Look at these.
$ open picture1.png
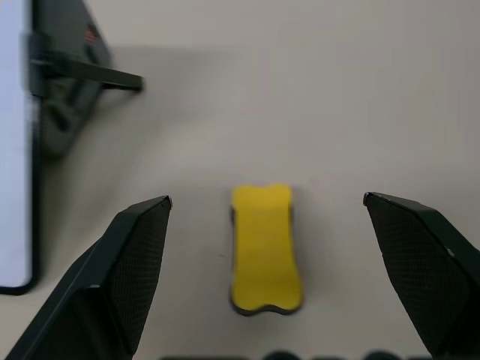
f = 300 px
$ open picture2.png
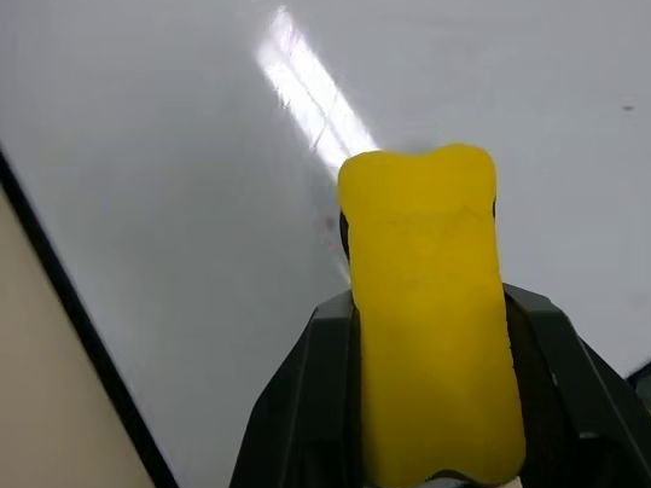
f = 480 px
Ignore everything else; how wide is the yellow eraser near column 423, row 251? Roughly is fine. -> About 25 millimeters, judging by the image.
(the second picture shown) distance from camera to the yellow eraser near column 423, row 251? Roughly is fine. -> That's 85 millimeters.
